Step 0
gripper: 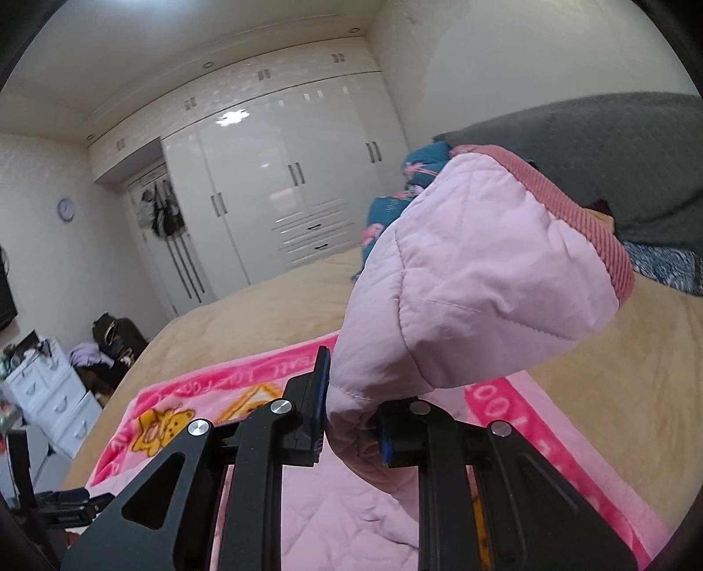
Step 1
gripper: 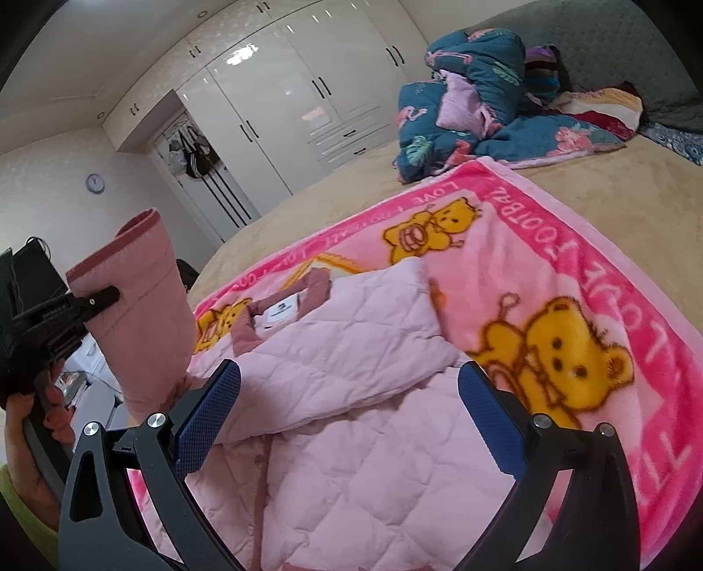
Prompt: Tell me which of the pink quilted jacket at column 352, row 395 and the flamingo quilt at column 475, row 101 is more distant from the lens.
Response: The flamingo quilt.

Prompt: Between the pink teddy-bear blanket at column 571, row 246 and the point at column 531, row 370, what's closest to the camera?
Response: The point at column 531, row 370.

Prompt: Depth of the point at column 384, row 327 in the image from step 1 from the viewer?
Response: 0.31 meters.

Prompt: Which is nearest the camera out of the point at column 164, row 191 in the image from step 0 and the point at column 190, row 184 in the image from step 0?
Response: The point at column 190, row 184 in the image from step 0.

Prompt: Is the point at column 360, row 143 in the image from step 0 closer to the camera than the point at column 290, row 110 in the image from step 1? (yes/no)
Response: No.

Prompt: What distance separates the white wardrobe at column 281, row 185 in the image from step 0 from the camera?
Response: 2.33 meters.

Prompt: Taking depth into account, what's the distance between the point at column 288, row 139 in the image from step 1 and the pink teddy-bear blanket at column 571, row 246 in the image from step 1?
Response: 2.51 meters.

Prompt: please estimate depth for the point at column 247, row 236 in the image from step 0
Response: 2.39 meters.

